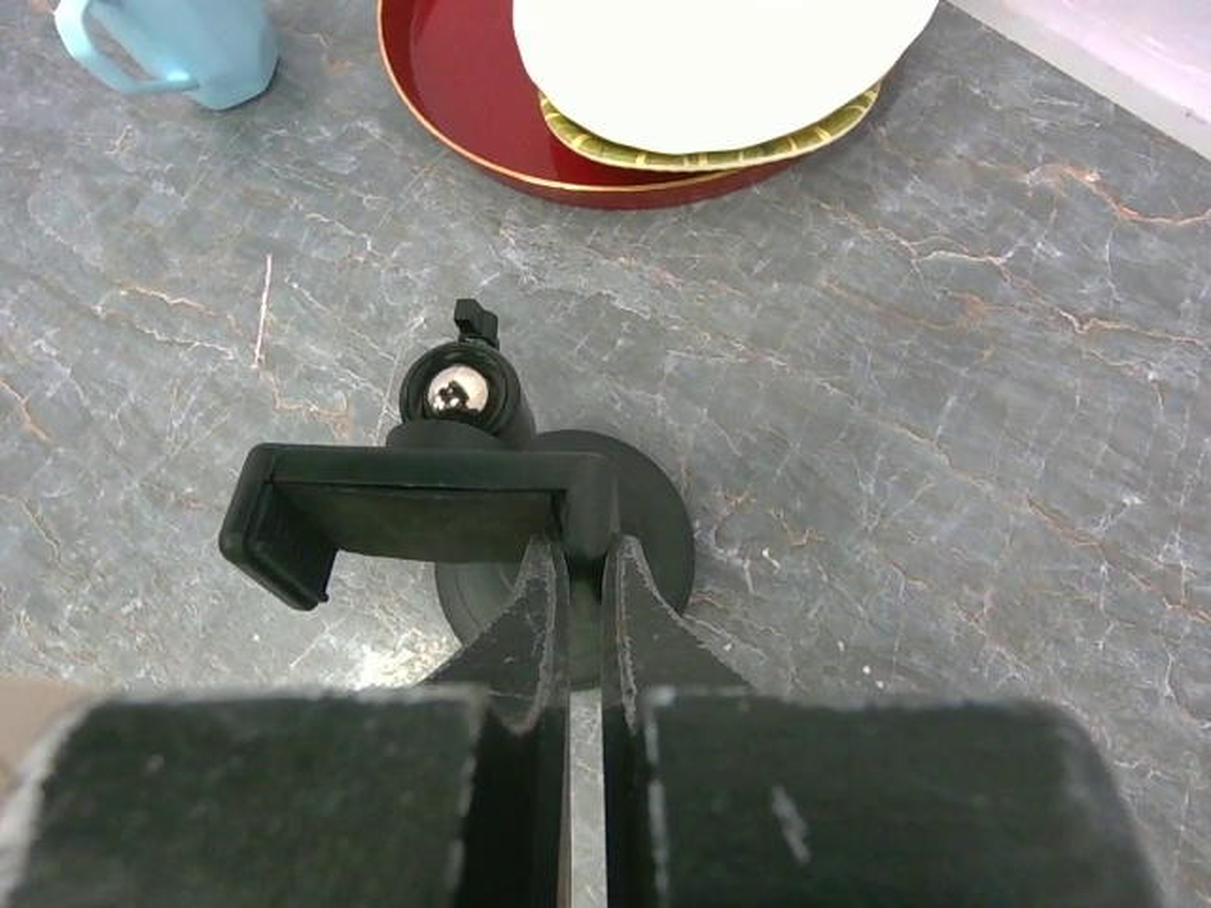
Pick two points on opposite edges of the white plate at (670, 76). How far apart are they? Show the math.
Physical size ≈ 16.1 cm
Edges: (530, 77), (882, 77)
Size in pixels = 882 - 530 = 352 px
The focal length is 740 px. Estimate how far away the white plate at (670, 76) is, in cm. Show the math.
Depth = focal length × physical size / size in pixels = 740 × 16.1 / 352 = 33.8 cm
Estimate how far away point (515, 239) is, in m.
0.39
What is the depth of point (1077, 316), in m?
0.33
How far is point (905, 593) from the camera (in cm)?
30.3
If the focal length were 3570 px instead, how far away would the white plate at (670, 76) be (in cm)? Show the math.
Depth = focal length × physical size / size in pixels = 3570 × 16.1 / 352 = 163.3 cm
